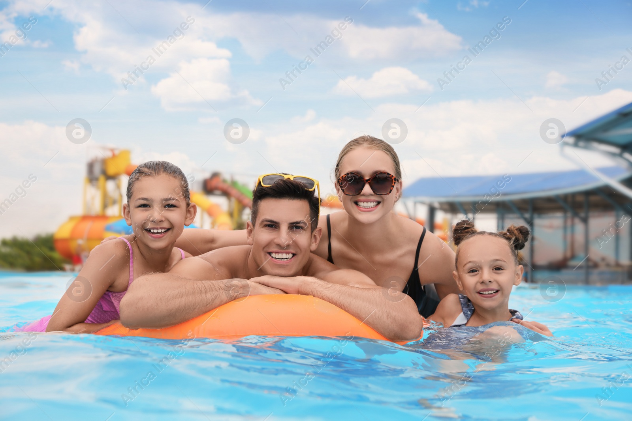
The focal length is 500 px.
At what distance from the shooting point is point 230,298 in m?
3.41

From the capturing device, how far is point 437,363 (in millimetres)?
3070

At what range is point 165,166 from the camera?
3738mm

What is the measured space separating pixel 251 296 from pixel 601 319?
5.28 meters

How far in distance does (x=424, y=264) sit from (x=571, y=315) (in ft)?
13.4

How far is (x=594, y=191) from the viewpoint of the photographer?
51.6ft

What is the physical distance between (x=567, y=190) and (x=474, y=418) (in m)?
15.3

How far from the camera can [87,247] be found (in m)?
18.5

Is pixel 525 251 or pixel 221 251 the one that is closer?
pixel 221 251

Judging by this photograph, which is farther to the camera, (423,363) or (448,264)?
(448,264)

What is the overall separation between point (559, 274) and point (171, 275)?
15993 mm

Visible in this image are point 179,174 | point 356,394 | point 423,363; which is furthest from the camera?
point 179,174

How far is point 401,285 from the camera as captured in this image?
450cm

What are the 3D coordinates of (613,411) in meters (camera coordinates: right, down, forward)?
(1.47, 0.99, 2.47)

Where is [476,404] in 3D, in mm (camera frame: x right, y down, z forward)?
(790, 954, 2463)

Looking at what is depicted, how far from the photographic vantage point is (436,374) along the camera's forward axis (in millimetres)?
2881

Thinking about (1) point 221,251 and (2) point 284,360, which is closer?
(2) point 284,360

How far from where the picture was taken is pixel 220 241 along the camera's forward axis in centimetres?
480

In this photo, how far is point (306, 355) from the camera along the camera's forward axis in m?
3.05

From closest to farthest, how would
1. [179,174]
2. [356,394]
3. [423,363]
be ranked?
[356,394] < [423,363] < [179,174]

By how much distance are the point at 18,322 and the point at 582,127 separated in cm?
1229

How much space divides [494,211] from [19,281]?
52.0 feet

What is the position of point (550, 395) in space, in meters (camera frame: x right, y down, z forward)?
(1.23, 0.98, 2.64)
